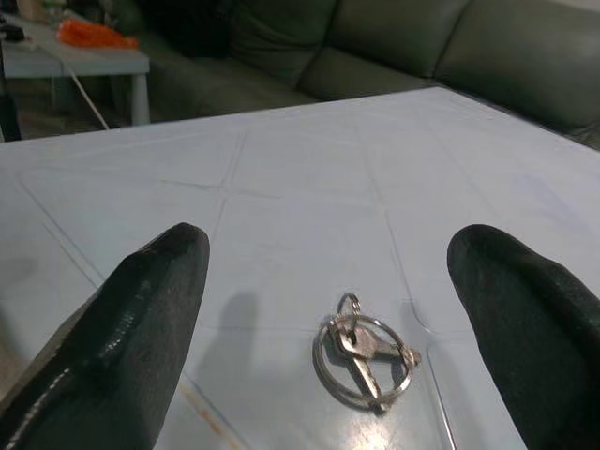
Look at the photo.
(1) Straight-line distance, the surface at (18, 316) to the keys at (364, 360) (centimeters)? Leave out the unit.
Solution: 14.2
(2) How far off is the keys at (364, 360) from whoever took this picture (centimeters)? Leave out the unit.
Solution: 16.9
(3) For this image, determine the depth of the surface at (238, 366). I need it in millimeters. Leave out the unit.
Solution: 155
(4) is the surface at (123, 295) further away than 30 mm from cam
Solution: Yes.
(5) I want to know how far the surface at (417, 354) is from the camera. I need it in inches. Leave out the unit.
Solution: 7.0
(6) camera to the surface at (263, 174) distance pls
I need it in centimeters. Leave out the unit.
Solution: 28.8
